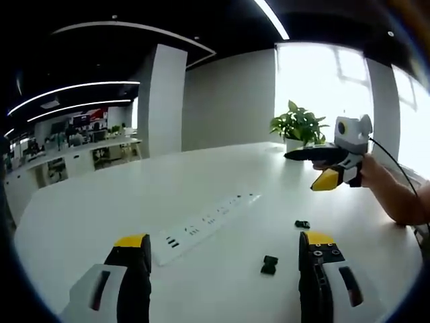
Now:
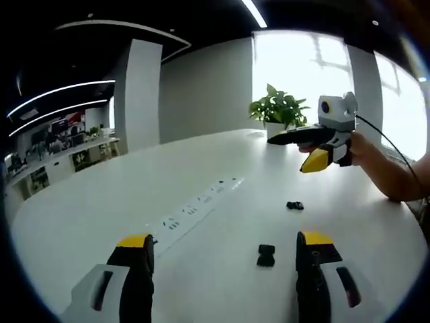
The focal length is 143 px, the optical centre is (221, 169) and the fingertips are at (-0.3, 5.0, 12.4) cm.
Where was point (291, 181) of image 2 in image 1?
[306, 200]
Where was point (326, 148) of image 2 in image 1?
[337, 169]
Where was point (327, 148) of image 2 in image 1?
[338, 169]
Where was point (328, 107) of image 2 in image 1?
[344, 128]
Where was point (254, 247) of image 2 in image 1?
[260, 258]
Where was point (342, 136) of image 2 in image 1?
[354, 158]
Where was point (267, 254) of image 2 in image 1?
[271, 264]
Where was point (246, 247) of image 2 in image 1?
[252, 257]
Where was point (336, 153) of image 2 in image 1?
[347, 174]
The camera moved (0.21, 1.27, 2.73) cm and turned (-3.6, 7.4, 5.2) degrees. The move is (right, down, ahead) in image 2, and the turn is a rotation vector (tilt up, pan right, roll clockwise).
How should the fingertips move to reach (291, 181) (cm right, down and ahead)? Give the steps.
In image 1: (306, 200)
Lens distortion: too large to triangulate
Estimated depth ≈ 32.0 cm
Right of the camera ≈ 17.3 cm
Down from the camera ≈ 3.0 cm
Offset = (right, down, depth) - fingertips = (17.3, 3.0, 32.0) - (-0.3, 5.0, 12.4) = (17.6, -2.0, 19.6) cm
Between the fingers? no
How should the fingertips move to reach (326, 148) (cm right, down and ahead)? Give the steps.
In image 1: (337, 169)
Lens distortion: too large to triangulate
Estimated depth ≈ 16.4 cm
Right of the camera ≈ 15.3 cm
Down from the camera ≈ -3.0 cm
Offset = (right, down, depth) - fingertips = (15.3, -3.0, 16.4) - (-0.3, 5.0, 12.4) = (15.6, -8.0, 4.0) cm
Between the fingers? no
